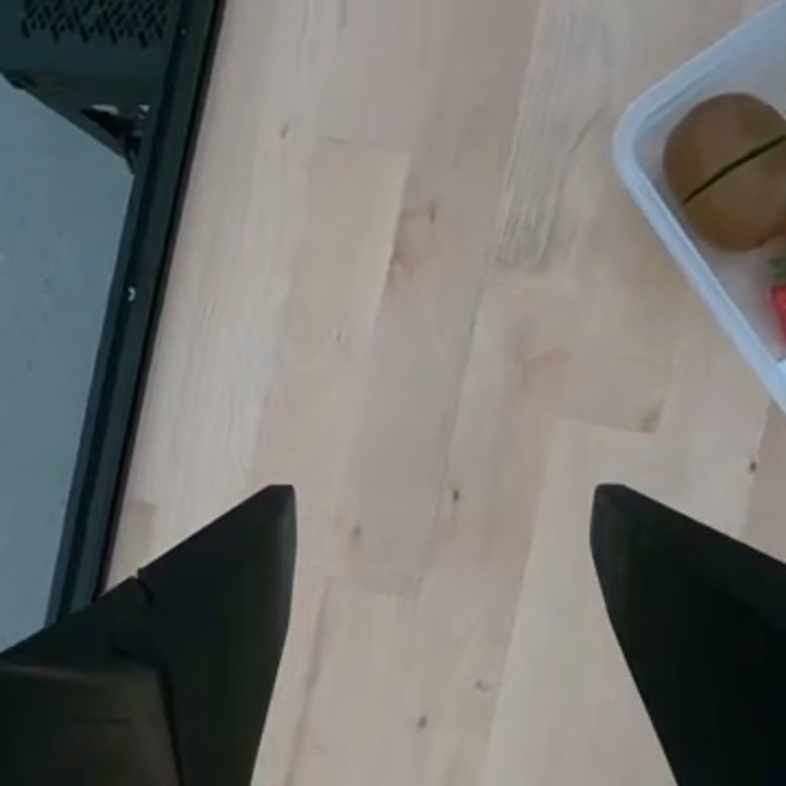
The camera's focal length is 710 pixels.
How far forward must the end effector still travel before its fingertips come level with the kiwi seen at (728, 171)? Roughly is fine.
Approximately 20 cm

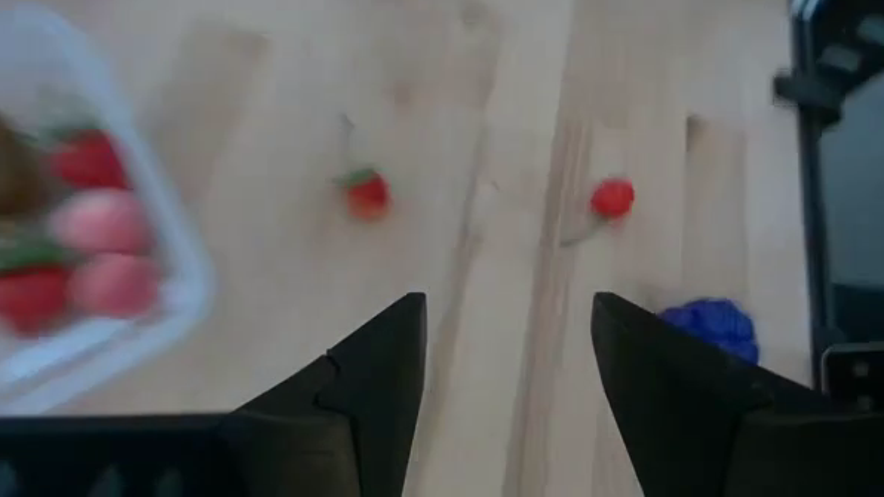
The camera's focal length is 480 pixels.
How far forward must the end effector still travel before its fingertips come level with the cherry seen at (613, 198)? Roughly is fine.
Approximately 18 cm

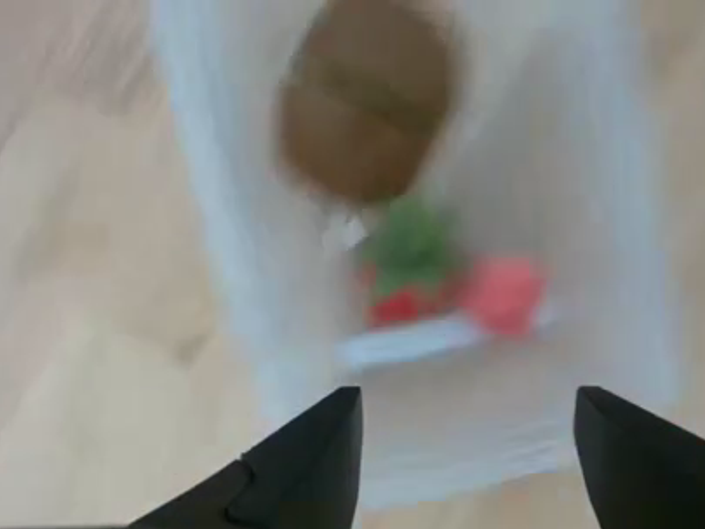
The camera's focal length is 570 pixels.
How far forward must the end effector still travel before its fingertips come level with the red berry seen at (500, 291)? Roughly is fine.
Approximately 8 cm

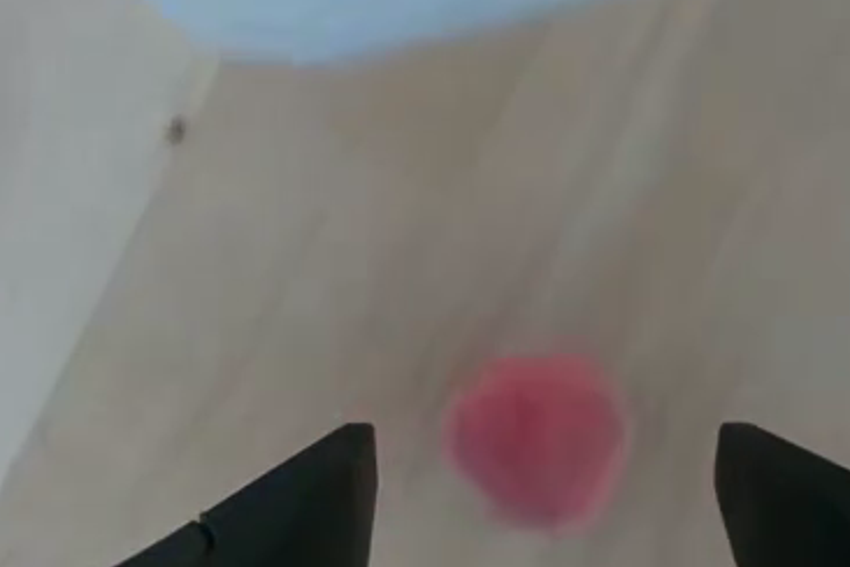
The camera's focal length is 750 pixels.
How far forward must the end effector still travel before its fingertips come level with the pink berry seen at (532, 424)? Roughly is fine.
Approximately 3 cm

